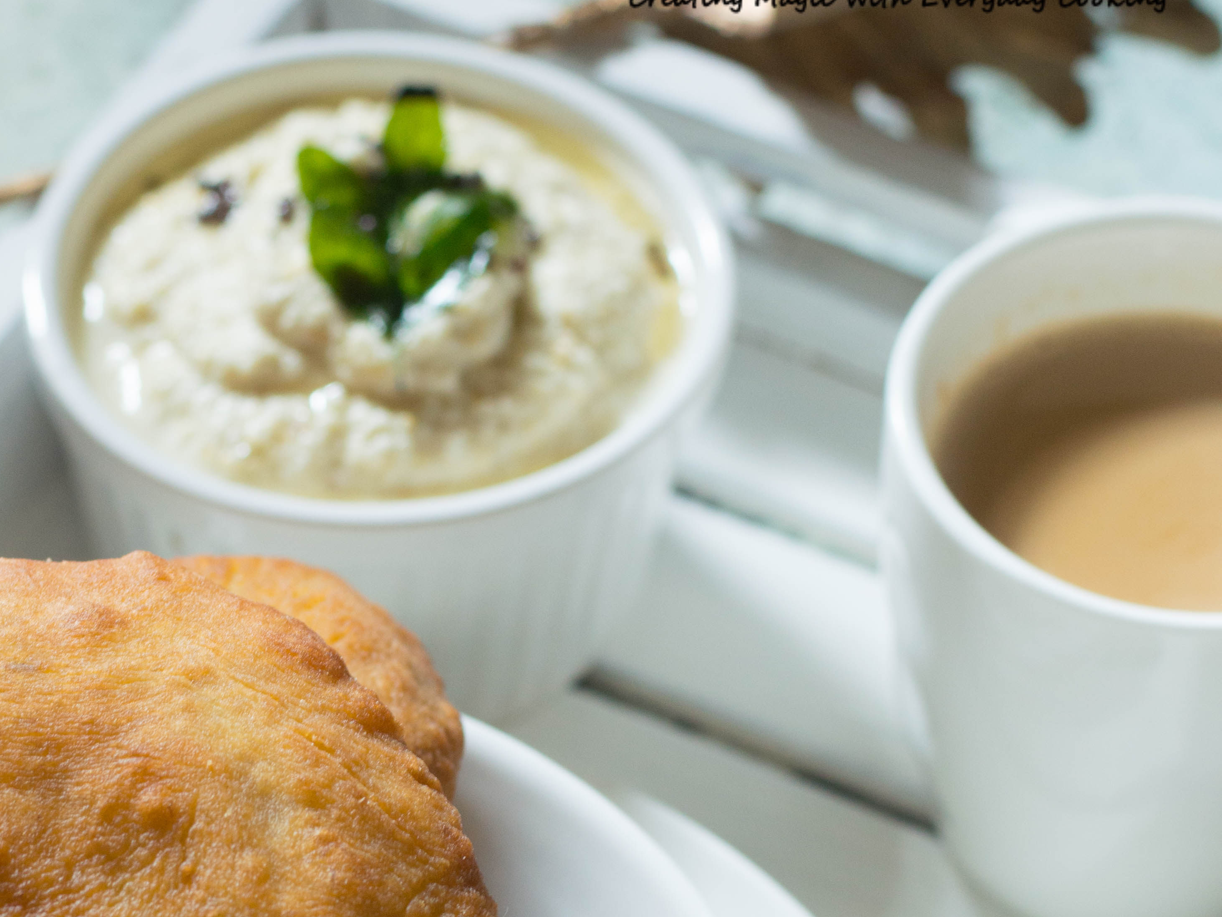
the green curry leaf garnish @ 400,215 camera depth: 49.6cm
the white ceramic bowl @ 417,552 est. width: 9.8cm
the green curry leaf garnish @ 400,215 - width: 2.8cm
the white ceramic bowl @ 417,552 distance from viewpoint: 47.9cm
